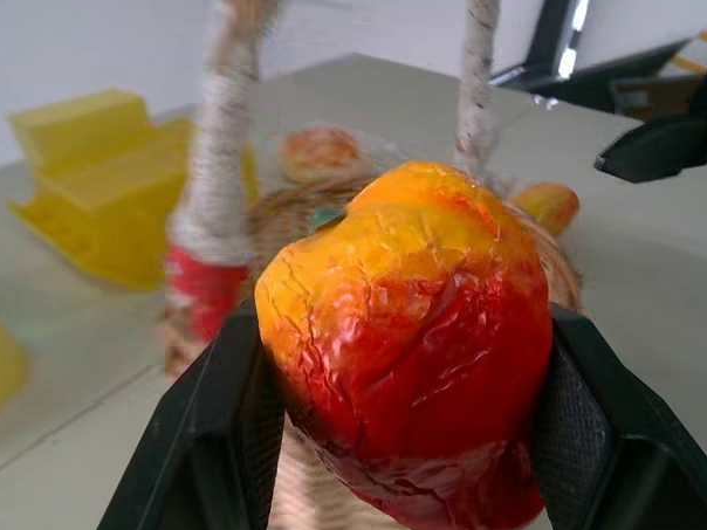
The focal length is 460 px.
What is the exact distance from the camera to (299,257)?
0.247ft

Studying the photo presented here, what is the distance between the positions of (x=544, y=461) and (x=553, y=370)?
1.5cm

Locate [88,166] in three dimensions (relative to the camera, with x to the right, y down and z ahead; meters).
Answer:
(-0.210, -0.078, 0.363)

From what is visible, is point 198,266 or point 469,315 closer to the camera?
point 469,315

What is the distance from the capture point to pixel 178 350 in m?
0.16

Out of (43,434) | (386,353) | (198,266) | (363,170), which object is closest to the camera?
(386,353)

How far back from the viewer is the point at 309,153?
0.48m

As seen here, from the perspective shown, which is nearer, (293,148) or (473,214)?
(473,214)

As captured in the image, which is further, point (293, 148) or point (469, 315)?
point (293, 148)

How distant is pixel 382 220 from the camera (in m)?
0.07

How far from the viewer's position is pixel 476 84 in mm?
235

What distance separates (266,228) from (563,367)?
0.778 ft

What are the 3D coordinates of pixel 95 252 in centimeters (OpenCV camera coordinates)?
(-18.2, -0.9, 32.3)

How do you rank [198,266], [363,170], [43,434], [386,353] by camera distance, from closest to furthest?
[386,353], [198,266], [43,434], [363,170]

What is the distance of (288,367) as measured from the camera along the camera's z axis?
7.0 centimetres

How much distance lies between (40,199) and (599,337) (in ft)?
1.41

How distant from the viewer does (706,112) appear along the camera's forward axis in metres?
0.19

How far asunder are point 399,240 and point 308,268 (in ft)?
0.05

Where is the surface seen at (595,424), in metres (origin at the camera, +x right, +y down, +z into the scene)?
(0.033, 0.022, 0.062)

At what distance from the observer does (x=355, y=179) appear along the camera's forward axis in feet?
0.99

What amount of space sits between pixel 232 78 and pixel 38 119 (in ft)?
1.17

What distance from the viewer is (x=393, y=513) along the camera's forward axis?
7.9 cm

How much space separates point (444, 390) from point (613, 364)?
0.03 m
